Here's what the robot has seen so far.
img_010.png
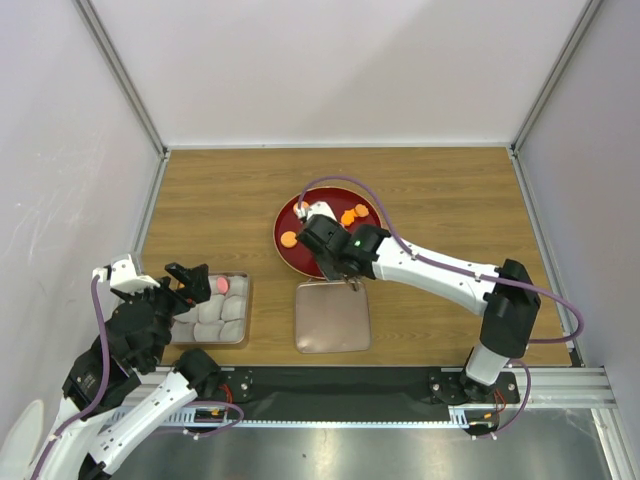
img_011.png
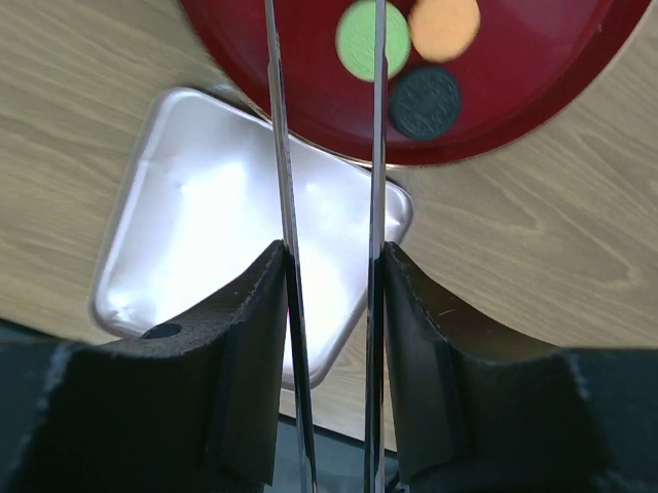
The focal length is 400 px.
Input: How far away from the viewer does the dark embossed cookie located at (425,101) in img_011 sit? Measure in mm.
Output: 245 millimetres
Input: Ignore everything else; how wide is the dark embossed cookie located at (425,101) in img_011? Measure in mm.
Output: 44 millimetres
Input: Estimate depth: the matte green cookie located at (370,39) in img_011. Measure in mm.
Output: 233 millimetres
